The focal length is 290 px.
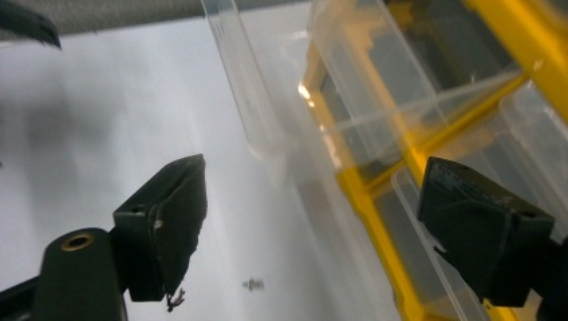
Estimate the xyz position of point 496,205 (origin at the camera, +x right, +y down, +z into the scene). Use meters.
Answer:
(0.050, 0.011, 0.068)

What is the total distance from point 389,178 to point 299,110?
14.1 centimetres

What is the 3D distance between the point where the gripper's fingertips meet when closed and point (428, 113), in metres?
0.069

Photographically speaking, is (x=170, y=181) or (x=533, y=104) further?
(x=533, y=104)

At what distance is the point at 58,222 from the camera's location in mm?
260

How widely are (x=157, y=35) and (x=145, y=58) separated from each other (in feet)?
0.121

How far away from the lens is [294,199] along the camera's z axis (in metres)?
0.299

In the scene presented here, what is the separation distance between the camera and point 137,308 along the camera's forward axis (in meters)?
0.244

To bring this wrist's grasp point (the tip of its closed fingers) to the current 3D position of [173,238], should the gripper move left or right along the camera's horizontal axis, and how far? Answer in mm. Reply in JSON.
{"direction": "left", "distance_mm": 37}

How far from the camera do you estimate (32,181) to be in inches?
10.63

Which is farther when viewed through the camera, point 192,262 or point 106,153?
point 106,153

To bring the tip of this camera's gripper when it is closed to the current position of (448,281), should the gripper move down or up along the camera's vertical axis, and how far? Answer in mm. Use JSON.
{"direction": "down", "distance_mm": 76}

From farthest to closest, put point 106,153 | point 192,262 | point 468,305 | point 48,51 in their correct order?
point 48,51 > point 106,153 > point 192,262 > point 468,305

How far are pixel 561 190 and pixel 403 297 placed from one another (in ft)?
0.579

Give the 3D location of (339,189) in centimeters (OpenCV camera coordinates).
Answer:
(6.0, 3.1, 31.0)

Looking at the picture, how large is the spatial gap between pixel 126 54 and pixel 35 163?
0.495 feet

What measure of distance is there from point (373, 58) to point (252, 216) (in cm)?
18.6

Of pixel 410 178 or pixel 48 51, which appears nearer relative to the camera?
pixel 410 178

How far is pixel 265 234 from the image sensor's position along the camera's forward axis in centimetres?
28.2

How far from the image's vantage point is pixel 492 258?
0.227 feet

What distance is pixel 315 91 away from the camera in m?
0.316

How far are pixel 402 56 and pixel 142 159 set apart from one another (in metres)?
0.257

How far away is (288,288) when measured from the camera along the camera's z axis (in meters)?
0.267

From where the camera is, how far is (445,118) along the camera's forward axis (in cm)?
15.2

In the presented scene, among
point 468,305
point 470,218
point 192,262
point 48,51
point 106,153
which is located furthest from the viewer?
point 48,51

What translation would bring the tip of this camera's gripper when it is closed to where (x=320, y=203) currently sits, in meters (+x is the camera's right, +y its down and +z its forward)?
(0.030, 0.039, 0.189)

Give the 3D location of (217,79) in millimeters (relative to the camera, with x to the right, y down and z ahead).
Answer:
(-77, -95, 341)
